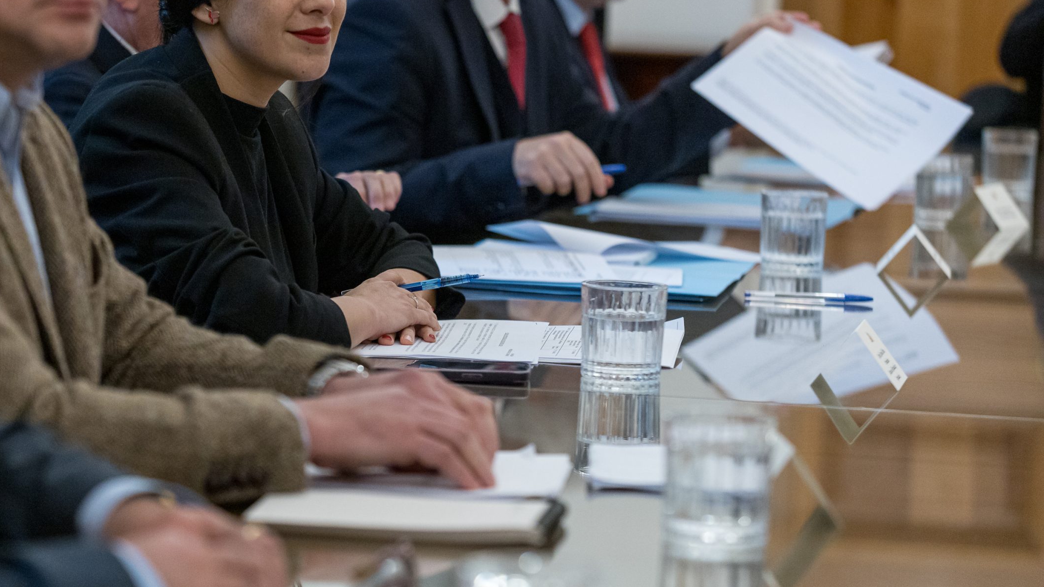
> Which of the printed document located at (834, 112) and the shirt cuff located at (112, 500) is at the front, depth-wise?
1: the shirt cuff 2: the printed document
1: the shirt cuff
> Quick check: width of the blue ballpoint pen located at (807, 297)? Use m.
0.01 m
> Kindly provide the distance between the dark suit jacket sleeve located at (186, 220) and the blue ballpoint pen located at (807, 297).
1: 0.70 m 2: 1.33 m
1: 0.70 m
